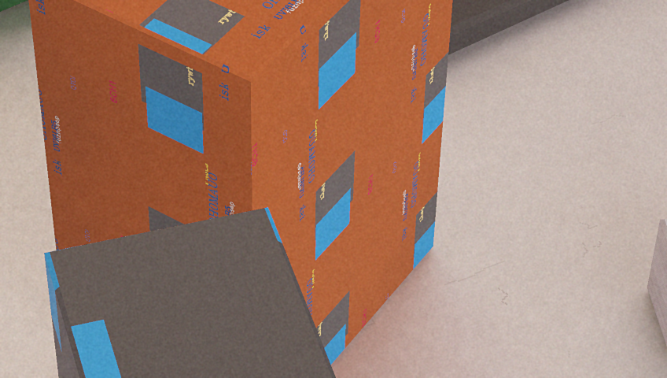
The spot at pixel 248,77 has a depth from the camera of 46.4 cm.
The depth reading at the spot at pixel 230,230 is 33.3 cm.
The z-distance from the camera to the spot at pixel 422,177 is 58.5 cm.
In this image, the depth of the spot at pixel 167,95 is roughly 48.5 cm.
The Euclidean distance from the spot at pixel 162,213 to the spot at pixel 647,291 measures 16.6 cm.
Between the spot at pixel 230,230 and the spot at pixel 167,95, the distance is 15.6 cm.
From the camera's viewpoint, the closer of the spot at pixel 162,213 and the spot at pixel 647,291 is the spot at pixel 162,213.
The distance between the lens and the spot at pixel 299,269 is 53.4 cm.
